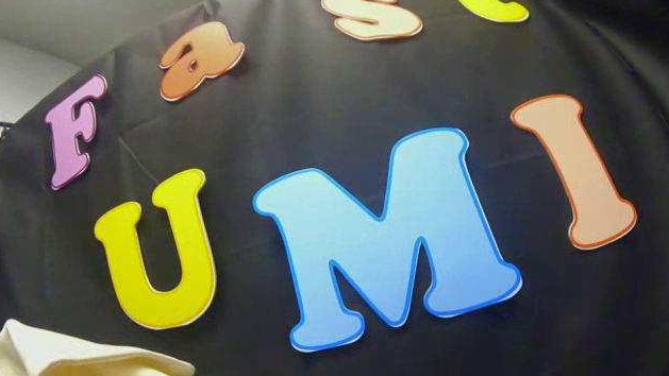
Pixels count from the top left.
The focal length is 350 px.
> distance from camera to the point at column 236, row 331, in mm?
The point at column 236, row 331 sits about 473 mm away.
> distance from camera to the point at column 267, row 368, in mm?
The point at column 267, row 368 sits about 445 mm away.
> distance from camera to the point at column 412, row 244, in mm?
The point at column 412, row 244 sits about 473 mm away.
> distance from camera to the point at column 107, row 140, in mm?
The point at column 107, row 140 sits about 670 mm away.
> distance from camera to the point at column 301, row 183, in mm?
The point at column 301, row 183 sits about 529 mm away.
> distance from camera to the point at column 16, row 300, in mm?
The point at column 16, row 300 sits about 548 mm away.
